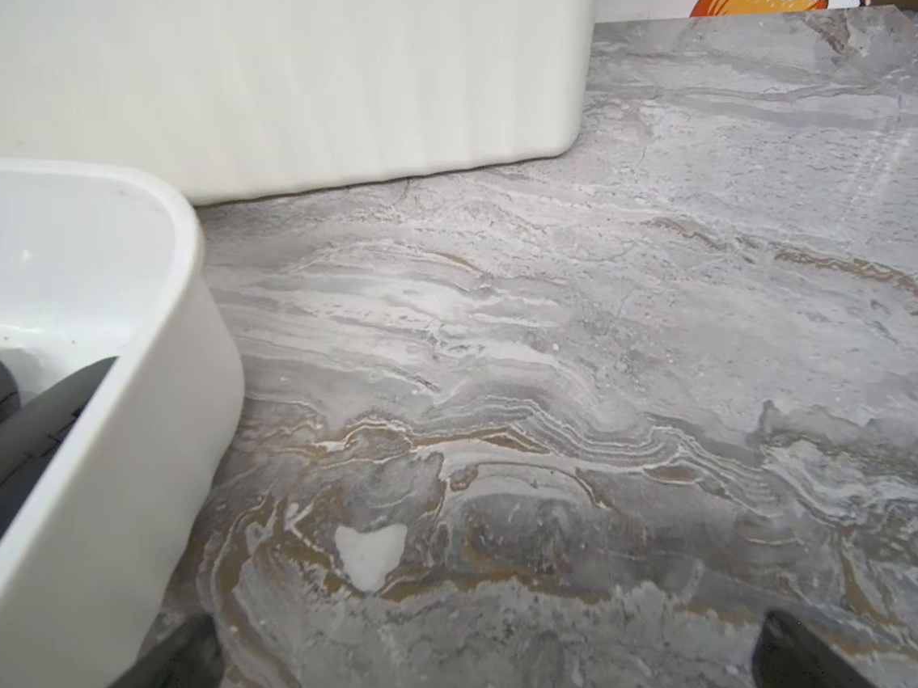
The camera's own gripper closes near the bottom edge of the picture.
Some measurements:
How much more must the gripper move forward for its fingers to be level with the white storage box seen at column 24, row 260? (Unit: metres) Answer in a sentence.
=> I'd say 0.113 m.
The white storage box seen at column 24, row 260, left or right of the fingertips, and how much? (Unit: metres) Tell me briefly.
=> Estimate: 0.162 m to the left.
What vertical jog, in the gripper's frame, puts the fingertips in line with the white storage box seen at column 24, row 260? (Unit: metres) Answer in a sentence.
=> The white storage box seen at column 24, row 260 is 0.026 m up.
